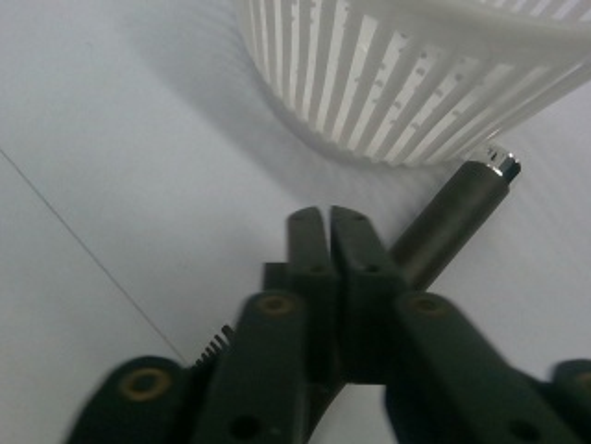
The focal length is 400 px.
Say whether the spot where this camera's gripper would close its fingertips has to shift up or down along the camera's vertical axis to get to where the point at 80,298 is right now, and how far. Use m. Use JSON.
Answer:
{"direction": "down", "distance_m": 0.023}

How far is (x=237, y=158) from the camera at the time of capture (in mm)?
162

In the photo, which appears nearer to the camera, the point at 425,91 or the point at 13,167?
the point at 425,91

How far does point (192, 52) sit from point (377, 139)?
0.092 metres

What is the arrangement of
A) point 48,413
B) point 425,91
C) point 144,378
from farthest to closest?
point 48,413
point 425,91
point 144,378

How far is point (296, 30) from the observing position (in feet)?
0.363

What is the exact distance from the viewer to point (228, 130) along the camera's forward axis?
164 mm

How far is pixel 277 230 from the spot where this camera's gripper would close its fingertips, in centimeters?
4.6

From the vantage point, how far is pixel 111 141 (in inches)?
6.42

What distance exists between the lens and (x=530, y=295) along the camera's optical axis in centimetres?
15.3

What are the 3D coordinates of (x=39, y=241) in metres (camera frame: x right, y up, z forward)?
(-0.101, -0.008, 0.155)

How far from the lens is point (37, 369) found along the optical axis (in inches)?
5.78

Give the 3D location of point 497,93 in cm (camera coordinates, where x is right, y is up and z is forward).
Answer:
(4.6, 2.9, 9.3)

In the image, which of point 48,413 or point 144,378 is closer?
point 144,378

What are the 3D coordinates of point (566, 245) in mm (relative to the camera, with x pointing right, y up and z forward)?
(105, -9, 157)

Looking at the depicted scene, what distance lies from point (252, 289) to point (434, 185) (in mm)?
82

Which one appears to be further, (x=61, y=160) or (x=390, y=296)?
(x=61, y=160)

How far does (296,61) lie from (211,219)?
0.223 ft

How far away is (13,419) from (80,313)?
4.3 centimetres

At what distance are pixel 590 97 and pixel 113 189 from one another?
0.199 meters

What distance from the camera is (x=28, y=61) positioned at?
16.9 cm

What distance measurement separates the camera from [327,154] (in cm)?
16.1

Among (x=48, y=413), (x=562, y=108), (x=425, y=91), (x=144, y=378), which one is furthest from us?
(x=562, y=108)

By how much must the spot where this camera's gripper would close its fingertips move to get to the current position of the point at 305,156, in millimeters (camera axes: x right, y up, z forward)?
(-3, 33, 50)

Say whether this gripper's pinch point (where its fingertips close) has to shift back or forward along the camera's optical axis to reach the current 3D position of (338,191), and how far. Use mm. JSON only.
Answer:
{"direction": "forward", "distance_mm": 48}

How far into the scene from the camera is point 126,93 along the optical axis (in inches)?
6.57

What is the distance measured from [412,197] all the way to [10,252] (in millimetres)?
160
